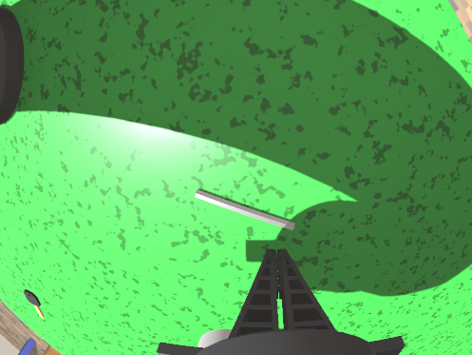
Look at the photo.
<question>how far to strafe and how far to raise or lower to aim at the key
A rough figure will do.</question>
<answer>264 millimetres left and 110 millimetres down in the gripper's frame.</answer>
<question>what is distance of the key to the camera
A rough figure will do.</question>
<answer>Depth: 189 millimetres.</answer>
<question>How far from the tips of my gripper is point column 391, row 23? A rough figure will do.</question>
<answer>About 143 millimetres from point column 391, row 23.</answer>
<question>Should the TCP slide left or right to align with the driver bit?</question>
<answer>I'm going with left.</answer>
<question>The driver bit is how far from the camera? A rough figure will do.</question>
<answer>Roughly 145 millimetres from the viewpoint.</answer>
